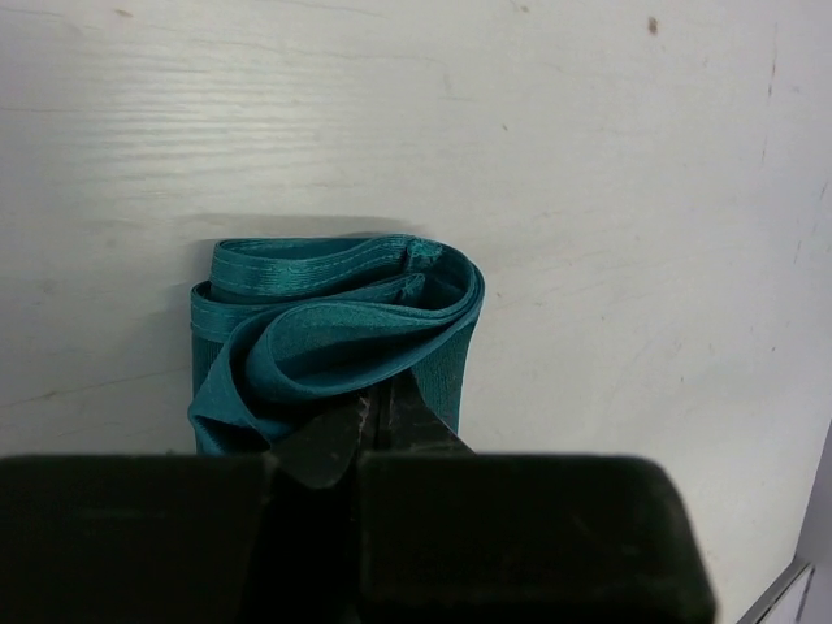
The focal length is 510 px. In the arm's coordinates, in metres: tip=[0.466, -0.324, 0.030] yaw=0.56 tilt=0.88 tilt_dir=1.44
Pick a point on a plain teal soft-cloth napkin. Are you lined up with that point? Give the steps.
Plain teal soft-cloth napkin: at (302, 321)
Going straight down, the gripper lands at: (374, 367)
Error right in the picture ~ -0.033 m
Error up in the picture ~ 0.024 m
Picture right, in the arm's axes = (cos(yaw), sin(yaw)) = (cos(0.56), sin(0.56)) = (0.847, 0.531)
Picture up, in the arm's axes = (-sin(yaw), cos(yaw)) = (-0.531, 0.847)
Move = error right * picture right + error up * picture up = -0.033 * (0.847, 0.531) + 0.024 * (-0.531, 0.847) = (-0.041, 0.003) m
Goal = tip + move = (0.466, -0.324) + (-0.041, 0.003) = (0.425, -0.321) m
Distance to move = sqrt((-0.041)**2 + 0.003**2) = 0.041 m
Lined up (within 0.02 m)? 0.041 >= 0.02, so no
